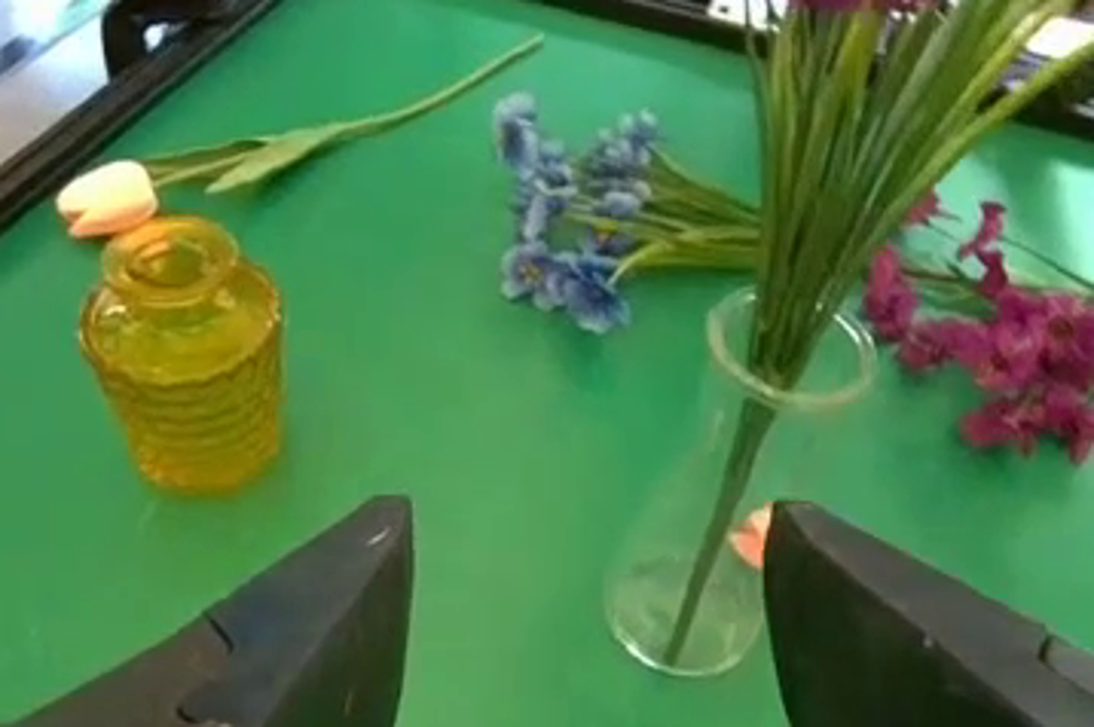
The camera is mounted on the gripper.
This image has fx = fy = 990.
**Question:** After turning the image a quarter turn clockwise, would the blue flower at pixel (x=536, y=270) sit below or above the yellow vase at pixel (x=181, y=310)?
**Answer:** Below.

**Question:** Suppose a pointer is wrongly resting on the blue flower at pixel (x=536, y=270) instead of the yellow vase at pixel (x=181, y=310). To fix it, should it slide left or right in the picture?
**Answer:** Left.

